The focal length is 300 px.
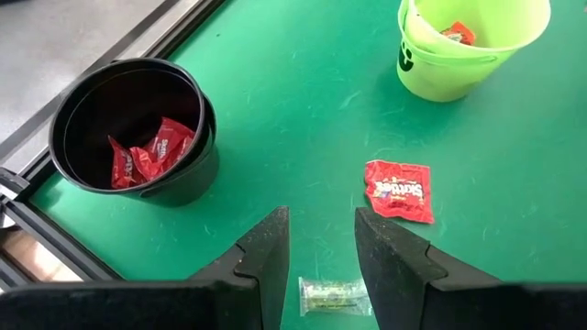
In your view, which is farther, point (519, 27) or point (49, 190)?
point (49, 190)

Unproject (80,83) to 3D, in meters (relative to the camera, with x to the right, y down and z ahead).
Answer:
(-0.214, -0.083, 0.291)

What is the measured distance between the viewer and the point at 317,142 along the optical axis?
39.0 cm

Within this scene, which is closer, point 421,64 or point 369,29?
point 421,64

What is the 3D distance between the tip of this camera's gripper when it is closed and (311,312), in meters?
0.247

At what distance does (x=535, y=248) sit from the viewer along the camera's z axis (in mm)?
331

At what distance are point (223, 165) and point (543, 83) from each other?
455 millimetres

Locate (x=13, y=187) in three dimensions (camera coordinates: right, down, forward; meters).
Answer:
(-0.342, 0.024, 0.356)

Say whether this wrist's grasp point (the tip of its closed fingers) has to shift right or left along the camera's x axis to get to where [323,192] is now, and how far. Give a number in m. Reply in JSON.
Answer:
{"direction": "right", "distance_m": 0.023}

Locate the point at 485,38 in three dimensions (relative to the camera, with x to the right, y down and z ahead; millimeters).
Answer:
(256, -175, 396)

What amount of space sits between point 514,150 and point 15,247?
62.8 cm

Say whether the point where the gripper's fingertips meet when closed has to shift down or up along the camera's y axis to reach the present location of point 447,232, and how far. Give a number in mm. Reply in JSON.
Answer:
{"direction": "down", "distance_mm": 55}

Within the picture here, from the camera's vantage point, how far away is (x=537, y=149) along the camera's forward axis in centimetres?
37.5

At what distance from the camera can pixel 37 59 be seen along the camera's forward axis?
157.8 centimetres

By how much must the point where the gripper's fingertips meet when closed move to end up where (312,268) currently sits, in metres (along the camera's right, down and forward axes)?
(0.008, 0.093, 0.223)

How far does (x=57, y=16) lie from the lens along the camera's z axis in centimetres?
168.8

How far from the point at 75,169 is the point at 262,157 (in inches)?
7.78

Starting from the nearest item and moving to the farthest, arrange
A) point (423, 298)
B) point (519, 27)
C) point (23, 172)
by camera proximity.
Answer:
point (423, 298) < point (519, 27) < point (23, 172)

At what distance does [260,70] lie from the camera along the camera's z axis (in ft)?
1.434

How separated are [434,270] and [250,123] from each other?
0.364 m

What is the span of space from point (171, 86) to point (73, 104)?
0.095 m

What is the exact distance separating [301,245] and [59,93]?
172.3cm

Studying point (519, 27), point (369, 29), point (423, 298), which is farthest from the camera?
point (369, 29)

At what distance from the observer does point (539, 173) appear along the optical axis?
36.3 centimetres

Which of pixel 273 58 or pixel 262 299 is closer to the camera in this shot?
pixel 262 299

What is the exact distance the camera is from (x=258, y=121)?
15.96 inches

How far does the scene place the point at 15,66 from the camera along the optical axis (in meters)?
1.565
